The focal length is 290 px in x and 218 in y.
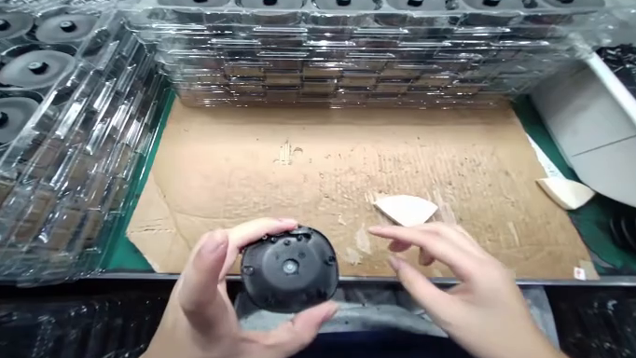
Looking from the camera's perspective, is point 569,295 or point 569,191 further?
point 569,295

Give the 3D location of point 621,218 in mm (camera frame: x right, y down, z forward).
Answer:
(329, 49, 376)

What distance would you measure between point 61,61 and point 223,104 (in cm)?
19.3

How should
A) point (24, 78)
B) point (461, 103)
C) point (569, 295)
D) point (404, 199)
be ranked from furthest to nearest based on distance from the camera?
1. point (569, 295)
2. point (461, 103)
3. point (404, 199)
4. point (24, 78)

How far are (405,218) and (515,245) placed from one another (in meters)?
0.131

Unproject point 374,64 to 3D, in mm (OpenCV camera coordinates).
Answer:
(65, -172, 308)

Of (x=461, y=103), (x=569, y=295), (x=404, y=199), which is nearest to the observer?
(x=404, y=199)

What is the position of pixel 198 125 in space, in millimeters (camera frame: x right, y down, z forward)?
(-167, -97, 378)

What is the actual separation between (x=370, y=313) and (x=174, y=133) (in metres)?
0.361

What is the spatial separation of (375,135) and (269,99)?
6.32 inches

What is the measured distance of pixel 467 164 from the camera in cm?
40.2

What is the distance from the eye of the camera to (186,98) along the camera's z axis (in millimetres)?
367

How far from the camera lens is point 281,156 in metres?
0.376

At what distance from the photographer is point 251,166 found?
0.368 metres

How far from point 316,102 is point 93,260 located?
1.147 feet

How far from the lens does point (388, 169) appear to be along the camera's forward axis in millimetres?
387

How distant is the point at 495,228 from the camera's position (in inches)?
15.04

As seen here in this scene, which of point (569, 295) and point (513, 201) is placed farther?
point (569, 295)

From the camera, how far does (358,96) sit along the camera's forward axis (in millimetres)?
387

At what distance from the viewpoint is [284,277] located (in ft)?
0.652

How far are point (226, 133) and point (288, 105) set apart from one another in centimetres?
10.5

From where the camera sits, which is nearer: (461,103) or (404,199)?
(404,199)

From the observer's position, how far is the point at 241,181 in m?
0.360
